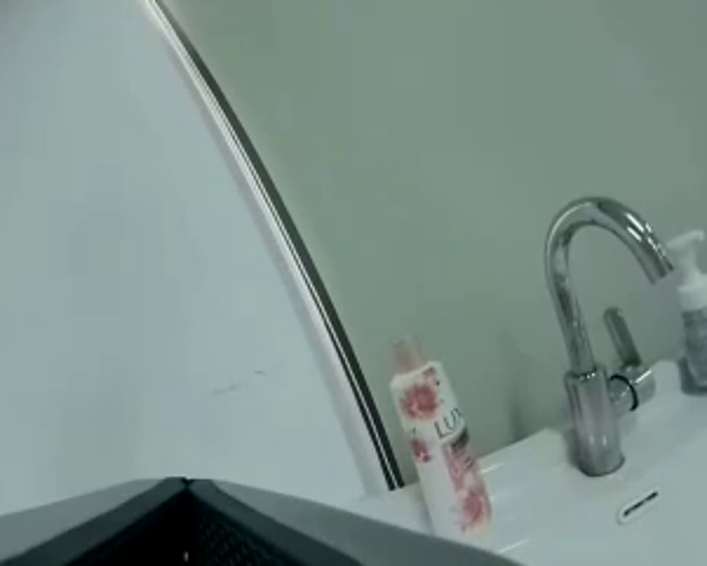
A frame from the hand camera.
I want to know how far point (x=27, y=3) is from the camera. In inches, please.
22.7 in
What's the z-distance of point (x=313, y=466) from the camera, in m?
0.416 m
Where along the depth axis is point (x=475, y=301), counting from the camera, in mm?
564 mm
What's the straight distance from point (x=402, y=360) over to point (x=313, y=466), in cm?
18.6 cm
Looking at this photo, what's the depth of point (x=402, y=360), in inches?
13.9 in
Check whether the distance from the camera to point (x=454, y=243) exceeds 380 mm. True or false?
True
